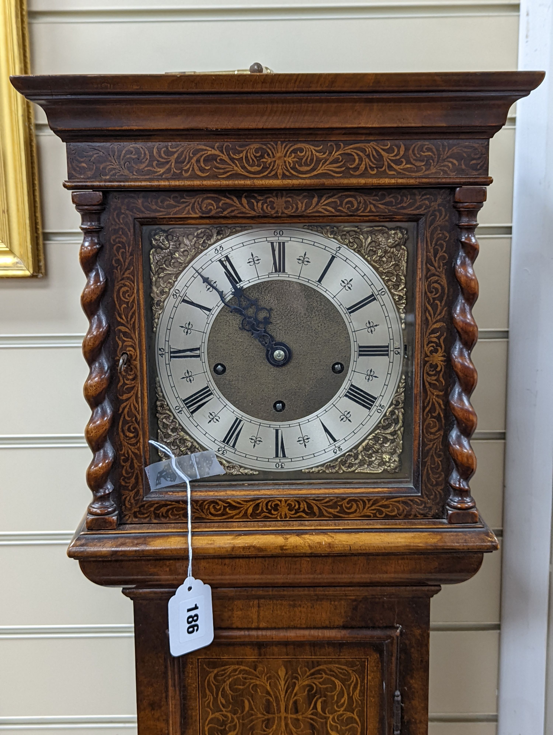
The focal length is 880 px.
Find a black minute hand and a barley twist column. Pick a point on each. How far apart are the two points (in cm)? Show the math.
Black minute hand: pixel (254, 322), depth ≈ 69.5 cm
Barley twist column: pixel (463, 360), depth ≈ 68.5 cm
Offset across the image ≈ 16.6 cm
Depth offset = 69.5 − 68.5 = 1.0 cm
Straight-line distance = √(offset across the image² + depth offset²) = √(16.6² + 1.0²) = 16.6 cm
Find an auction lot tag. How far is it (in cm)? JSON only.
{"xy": [190, 617], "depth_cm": 71.3}
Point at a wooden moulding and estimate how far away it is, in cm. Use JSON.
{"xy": [285, 556], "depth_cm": 69.8}
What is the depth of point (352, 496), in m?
0.703
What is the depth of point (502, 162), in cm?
83.8
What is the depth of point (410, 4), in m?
0.814
